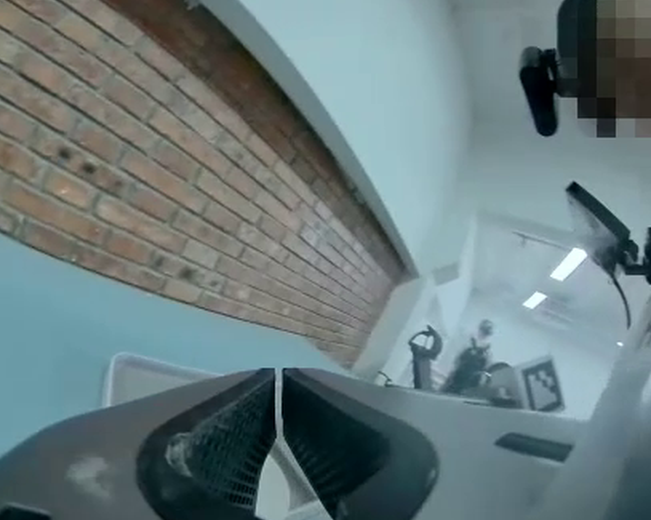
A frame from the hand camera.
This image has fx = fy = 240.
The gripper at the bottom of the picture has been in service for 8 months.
Input: Say the depth of the point at <400, 104>. (Unit: cm) Tell me briefly.
Output: Looks like 91.4cm.
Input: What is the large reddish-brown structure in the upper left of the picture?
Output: A brick wall
Input: Need the farther of the point at <256, 205> and the brick wall @ <75, 148> from the camera. Tell me briefly.
Output: It would be the point at <256, 205>.
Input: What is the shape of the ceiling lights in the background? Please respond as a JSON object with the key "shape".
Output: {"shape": "rectangular"}
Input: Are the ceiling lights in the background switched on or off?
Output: Switched on
Input: What's the length of the vector from the point at <471, 228> to the brick wall @ <75, 148>? (Unit: cm) Tell me briefly.
Output: Roughly 225.4cm in a straight line.
Input: Is the camera more than 100cm away from the point at <471, 228>?
Output: Yes
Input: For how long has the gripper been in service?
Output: 8 months
